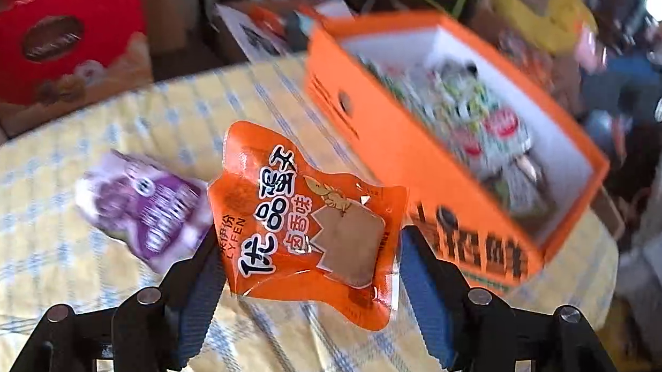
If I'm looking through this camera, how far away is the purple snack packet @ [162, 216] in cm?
19.1 cm.
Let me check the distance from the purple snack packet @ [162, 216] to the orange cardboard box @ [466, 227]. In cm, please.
18.9 cm.
